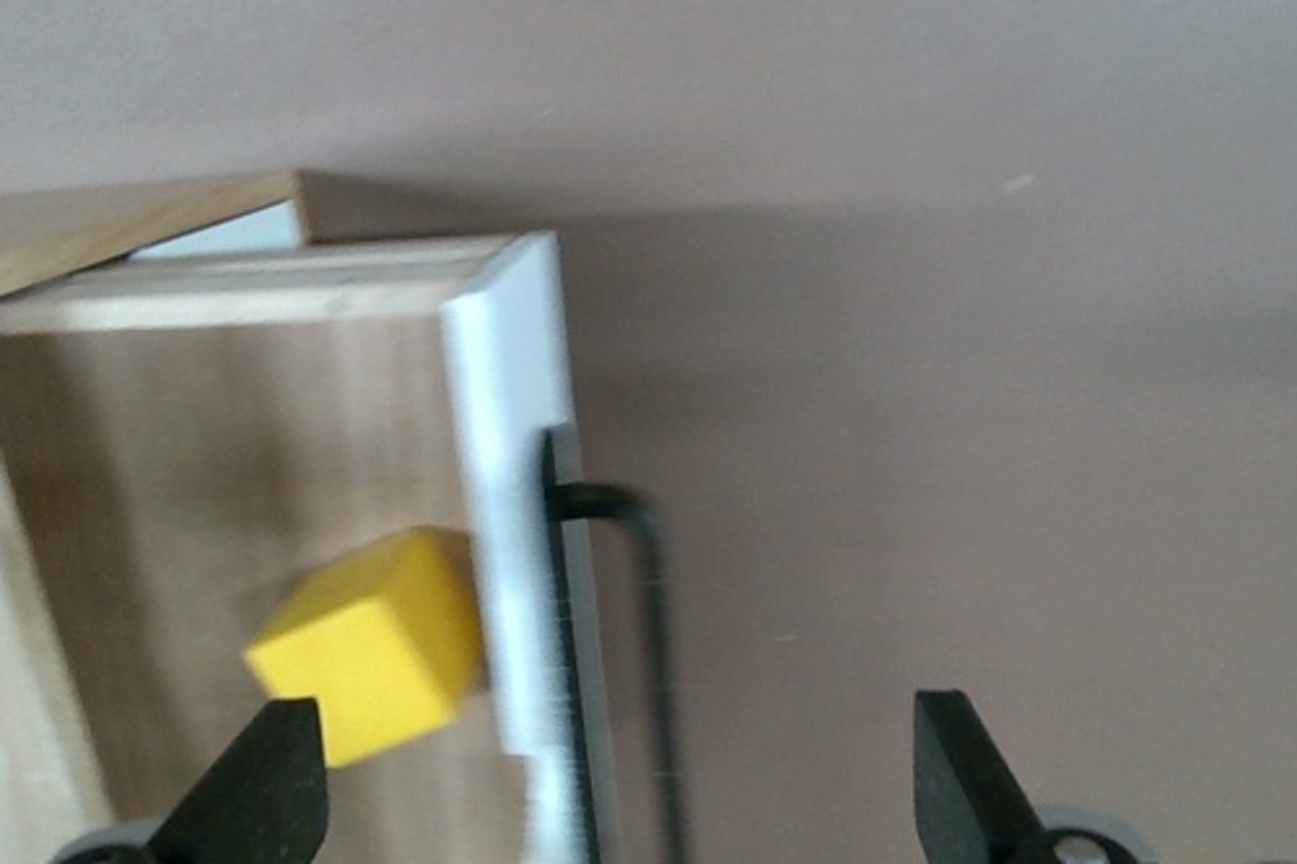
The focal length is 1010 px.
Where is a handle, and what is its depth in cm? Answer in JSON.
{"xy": [571, 502], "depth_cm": 29.6}
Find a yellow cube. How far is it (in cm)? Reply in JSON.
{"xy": [377, 639], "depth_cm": 31.2}
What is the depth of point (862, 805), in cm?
51.4
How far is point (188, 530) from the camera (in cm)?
34.8
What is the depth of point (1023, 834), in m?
0.113
